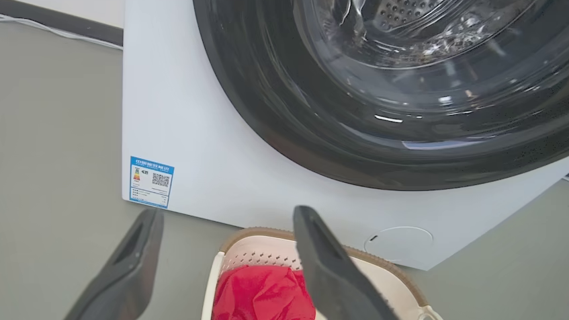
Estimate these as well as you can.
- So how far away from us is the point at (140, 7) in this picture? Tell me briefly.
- In this image, the depth of the point at (140, 7) is roughly 370 mm.
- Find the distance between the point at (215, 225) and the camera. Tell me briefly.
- From the lens, the point at (215, 225) is about 617 mm away.
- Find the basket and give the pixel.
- (240, 253)
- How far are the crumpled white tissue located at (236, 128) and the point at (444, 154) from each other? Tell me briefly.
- I don't see any crumpled white tissue in this image.
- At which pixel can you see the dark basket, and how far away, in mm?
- This photo doesn't show any dark basket.
